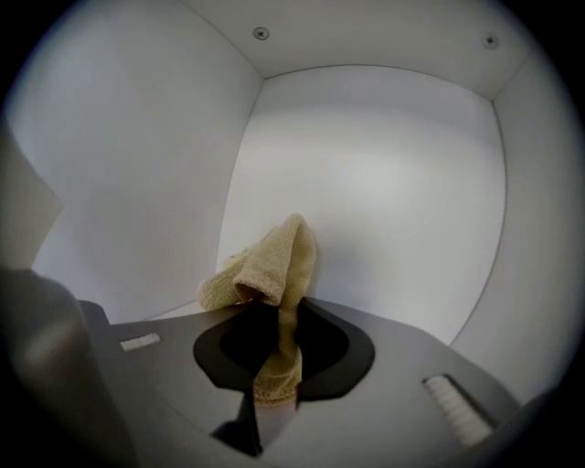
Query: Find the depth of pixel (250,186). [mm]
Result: 130 millimetres from the camera.
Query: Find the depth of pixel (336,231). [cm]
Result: Pixel (336,231) sits about 9.6 centimetres away.
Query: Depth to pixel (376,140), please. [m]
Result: It's 0.080 metres away.
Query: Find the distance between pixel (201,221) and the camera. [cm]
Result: About 12.8 centimetres.
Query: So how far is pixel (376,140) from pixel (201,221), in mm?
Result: Somewhere around 171 millimetres.
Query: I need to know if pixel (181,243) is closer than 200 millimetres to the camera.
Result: Yes.
